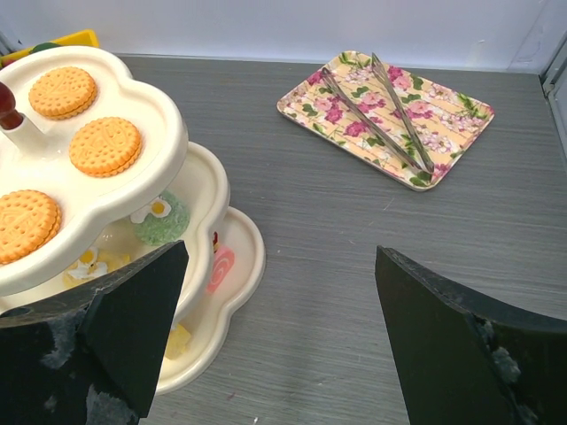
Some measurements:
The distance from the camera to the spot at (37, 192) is 0.21 meters.
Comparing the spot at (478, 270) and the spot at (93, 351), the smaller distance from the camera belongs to the spot at (93, 351).
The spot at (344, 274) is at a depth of 0.43 meters.
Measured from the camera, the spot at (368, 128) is 0.55 meters away.
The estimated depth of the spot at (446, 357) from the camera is 0.08 meters.
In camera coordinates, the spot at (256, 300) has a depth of 0.42 meters.
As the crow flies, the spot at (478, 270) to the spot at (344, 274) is 0.16 meters.
